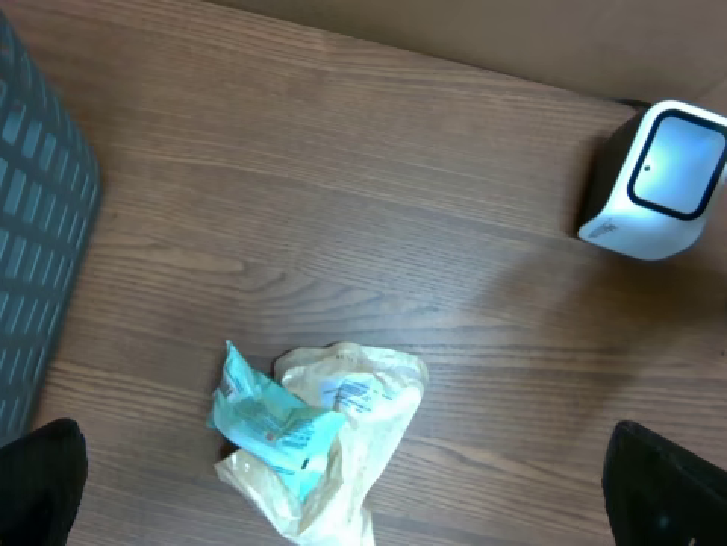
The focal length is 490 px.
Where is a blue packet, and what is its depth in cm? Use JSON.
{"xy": [287, 431], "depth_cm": 37.1}
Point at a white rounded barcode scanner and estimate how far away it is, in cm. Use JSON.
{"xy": [664, 158], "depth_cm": 42.3}
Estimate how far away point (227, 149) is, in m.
0.476
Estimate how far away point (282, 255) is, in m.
0.465
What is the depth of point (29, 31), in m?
0.480
